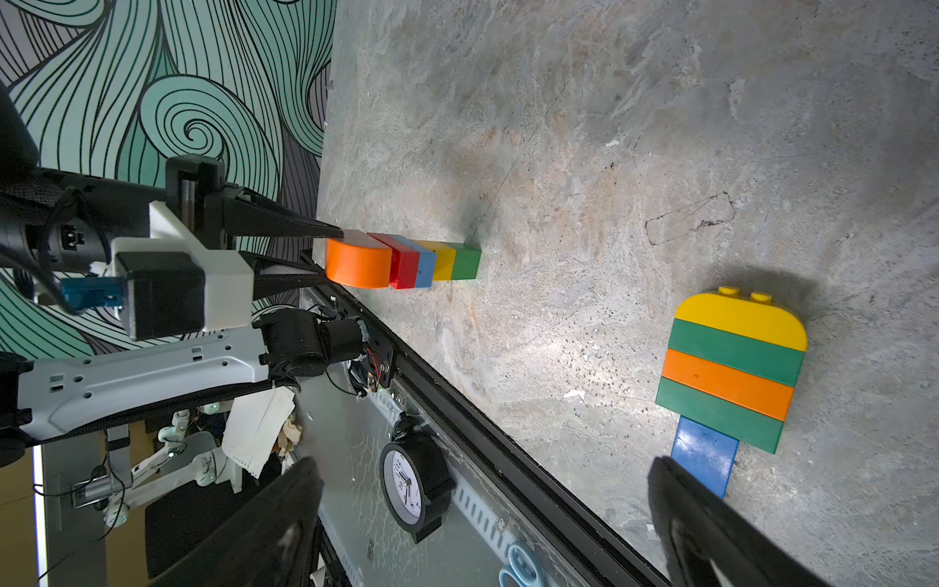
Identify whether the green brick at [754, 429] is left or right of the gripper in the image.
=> Right, as far as I can tell.
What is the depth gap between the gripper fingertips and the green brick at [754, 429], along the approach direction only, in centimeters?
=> That'd be 7.7cm.
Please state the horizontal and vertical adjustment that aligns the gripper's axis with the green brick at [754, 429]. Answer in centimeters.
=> Go 15.9cm to the right and 6.5cm down.
